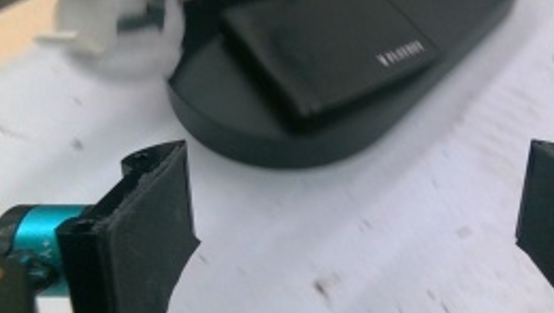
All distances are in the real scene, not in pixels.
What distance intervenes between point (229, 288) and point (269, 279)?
0.062 ft

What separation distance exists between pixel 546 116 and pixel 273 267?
0.19 meters

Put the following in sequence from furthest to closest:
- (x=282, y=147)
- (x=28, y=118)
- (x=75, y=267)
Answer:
(x=28, y=118)
(x=282, y=147)
(x=75, y=267)

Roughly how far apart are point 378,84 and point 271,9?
0.294ft

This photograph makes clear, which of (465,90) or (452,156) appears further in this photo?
(465,90)

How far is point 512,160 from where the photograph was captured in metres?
0.25

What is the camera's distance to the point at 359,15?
0.30 meters

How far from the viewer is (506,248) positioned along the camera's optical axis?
221 millimetres

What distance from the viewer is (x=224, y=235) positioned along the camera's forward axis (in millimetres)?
230

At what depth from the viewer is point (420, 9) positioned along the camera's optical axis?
0.33 meters

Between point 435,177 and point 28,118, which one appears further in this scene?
point 28,118

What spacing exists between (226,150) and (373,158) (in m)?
0.08

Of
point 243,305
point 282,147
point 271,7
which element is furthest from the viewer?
point 271,7

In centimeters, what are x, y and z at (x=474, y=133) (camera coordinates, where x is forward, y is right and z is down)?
(26.3, 11.6, -1.4)

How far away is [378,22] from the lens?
298 millimetres

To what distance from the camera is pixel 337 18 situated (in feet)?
0.98

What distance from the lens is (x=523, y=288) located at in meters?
0.21

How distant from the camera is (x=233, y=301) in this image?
0.691 feet

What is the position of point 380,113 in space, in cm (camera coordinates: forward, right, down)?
(23.8, 5.4, -2.2)

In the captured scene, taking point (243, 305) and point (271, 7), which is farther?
point (271, 7)

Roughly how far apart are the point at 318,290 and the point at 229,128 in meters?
0.09

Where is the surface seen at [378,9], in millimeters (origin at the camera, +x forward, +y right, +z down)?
(306, 68, -98)

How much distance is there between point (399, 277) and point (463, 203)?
56 millimetres
